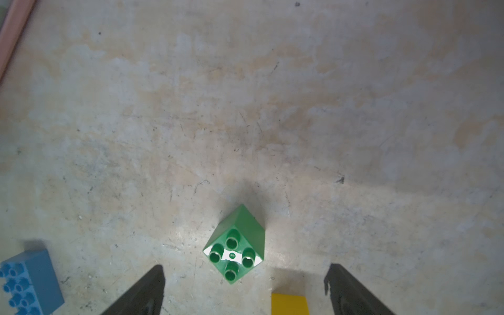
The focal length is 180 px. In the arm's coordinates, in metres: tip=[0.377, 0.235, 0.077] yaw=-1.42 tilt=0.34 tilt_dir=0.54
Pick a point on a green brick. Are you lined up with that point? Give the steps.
Green brick: at (237, 239)
Spot straight below the gripper: (255, 239)
Error right in the picture: about -0.012 m
Error up in the picture: about 0.004 m
Picture right, in the arm's axes = (cos(yaw), sin(yaw)) = (cos(-1.42), sin(-1.42)) = (0.150, -0.989)
Picture up, in the arm's axes = (-sin(yaw), cos(yaw)) = (0.989, 0.150)
Move = error right * picture right + error up * picture up = -0.012 * (0.150, -0.989) + 0.004 * (0.989, 0.150) = (0.002, 0.012) m
New position = tip + move = (0.377, 0.235) + (0.002, 0.012) = (0.379, 0.247) m
Length of the move = sqrt(0.002^2 + 0.012^2) = 0.012 m
Lined up (within 0.02 m)? 0.012 < 0.02, so yes
